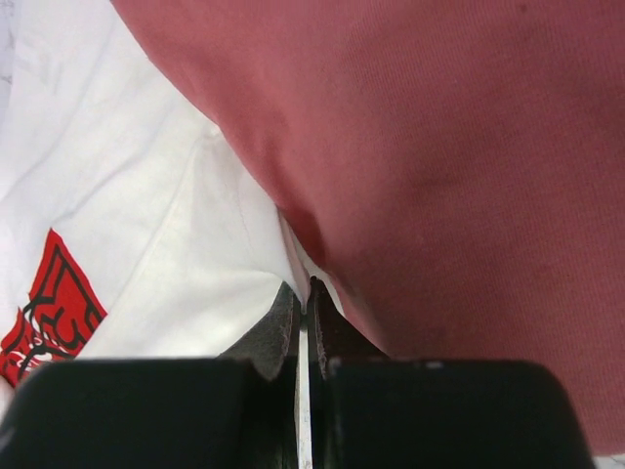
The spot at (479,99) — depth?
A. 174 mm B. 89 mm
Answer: B
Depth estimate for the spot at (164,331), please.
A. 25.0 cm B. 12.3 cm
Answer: A
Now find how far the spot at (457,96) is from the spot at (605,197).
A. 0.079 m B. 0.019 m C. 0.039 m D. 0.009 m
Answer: C
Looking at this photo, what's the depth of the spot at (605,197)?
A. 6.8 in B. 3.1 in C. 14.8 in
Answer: B
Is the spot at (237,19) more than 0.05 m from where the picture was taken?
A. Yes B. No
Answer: A
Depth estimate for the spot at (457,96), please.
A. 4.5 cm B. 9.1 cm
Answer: B
